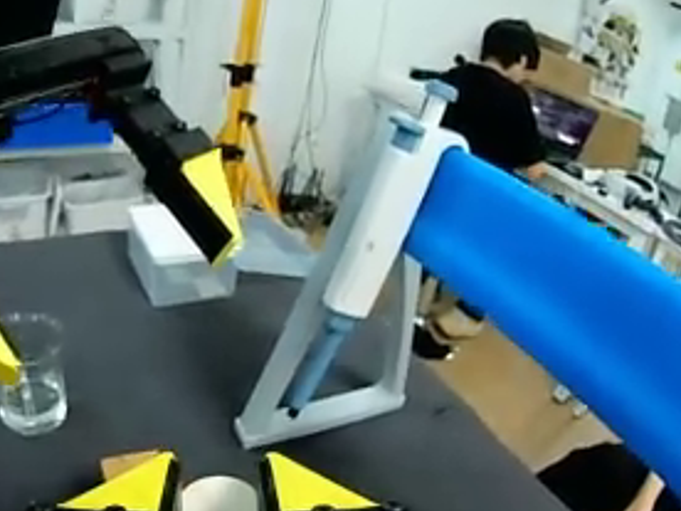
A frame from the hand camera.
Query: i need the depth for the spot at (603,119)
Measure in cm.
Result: I'd estimate 287.0 centimeters.
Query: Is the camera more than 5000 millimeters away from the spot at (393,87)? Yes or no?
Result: No.
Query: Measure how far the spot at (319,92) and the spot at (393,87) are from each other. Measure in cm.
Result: Roughly 43.0 centimeters.
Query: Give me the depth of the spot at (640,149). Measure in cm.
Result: Its depth is about 360.6 centimeters.
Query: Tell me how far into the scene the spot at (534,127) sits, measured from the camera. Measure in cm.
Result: I'd estimate 154.4 centimeters.
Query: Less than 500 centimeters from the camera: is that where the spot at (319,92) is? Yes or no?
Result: Yes.
